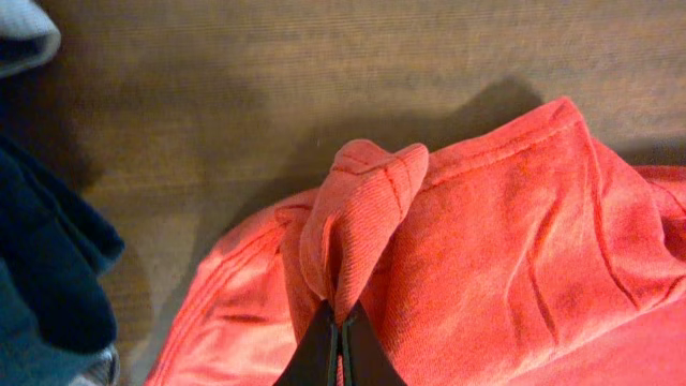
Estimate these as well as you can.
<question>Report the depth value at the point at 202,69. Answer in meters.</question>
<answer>around 0.166 m</answer>
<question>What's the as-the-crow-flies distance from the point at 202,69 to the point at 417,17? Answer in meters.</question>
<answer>around 0.107 m</answer>
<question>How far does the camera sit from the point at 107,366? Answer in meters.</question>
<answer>around 0.166 m</answer>
